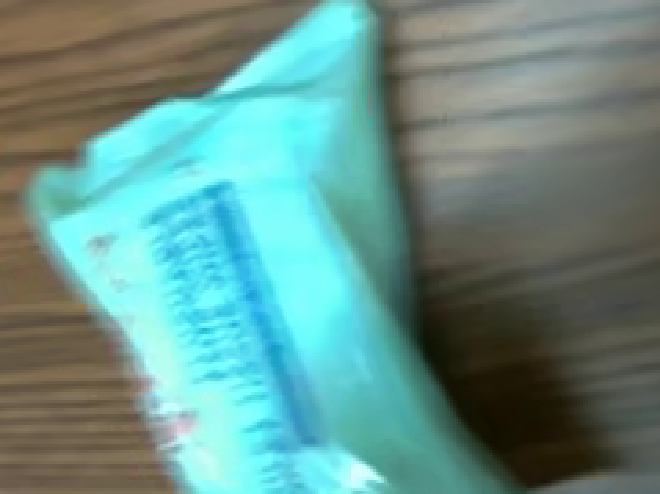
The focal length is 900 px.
Q: Quick one: depth of the spot at pixel (332, 434)? Measure in centimetres. Roughly is fine.
A: 15 centimeters.
Q: the depth at the spot at pixel (542, 318)? Measure in centimetres. Roughly is fine.
A: 18 centimeters.
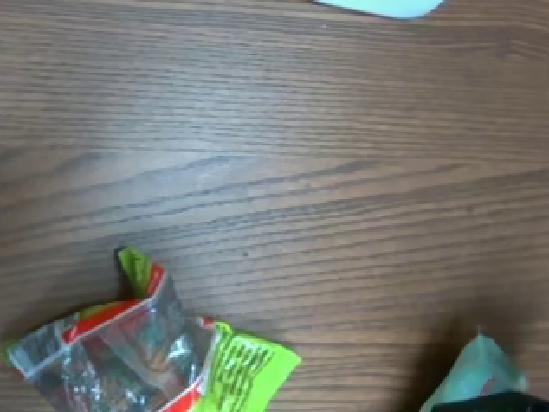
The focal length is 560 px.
Q: Quick one: depth of the spot at pixel (85, 139)? Measure in centimetres. Roughly is fine.
A: 34 centimeters.
Q: the depth at the spot at pixel (224, 14)? Measure in centimetres. Roughly is fine.
A: 37 centimeters.
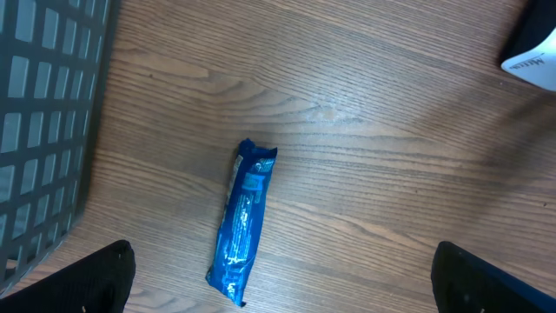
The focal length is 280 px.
Q: Quick one: depth of the spot at pixel (48, 251)? Measure in centimetres. Roughly is fine.
A: 27 centimeters.
Q: the depth at the spot at pixel (142, 95)? Measure in centimetres. Roughly is fine.
A: 32 centimeters.
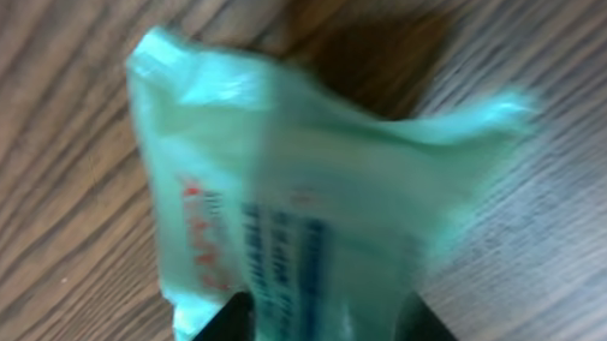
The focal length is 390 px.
Q: Quick one: depth of the spot at pixel (499, 226)? Measure in centimetres. Roughly is fine.
A: 11 centimeters.
Q: the depth at the spot at pixel (445, 65)? Measure in centimetres. Roughly is fine.
A: 9 centimeters.
